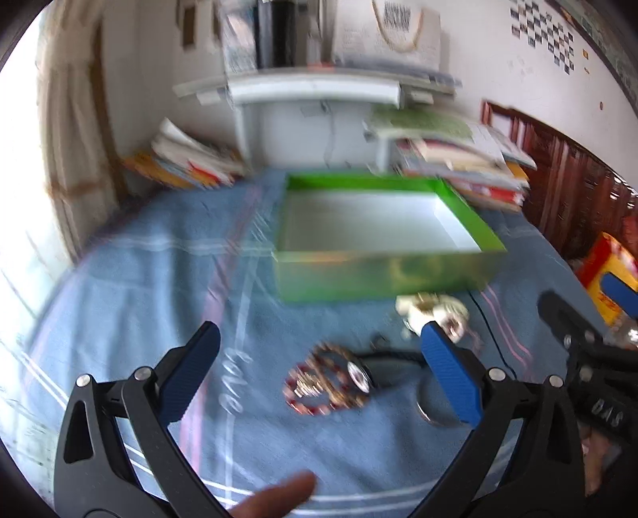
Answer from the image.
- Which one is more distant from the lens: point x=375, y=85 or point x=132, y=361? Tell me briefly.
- Point x=375, y=85 is the farther one.
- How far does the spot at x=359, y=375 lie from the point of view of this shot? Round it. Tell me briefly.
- I'd estimate 19 cm.
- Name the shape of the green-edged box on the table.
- The green-edged box is rectangular.
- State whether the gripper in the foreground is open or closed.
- The gripper is open, with its two jaws spread apart.
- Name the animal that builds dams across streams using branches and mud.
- Beavers build dams across streams using branches and mud.
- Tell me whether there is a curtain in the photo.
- Yes, a curtain hangs on the left side of the photo.
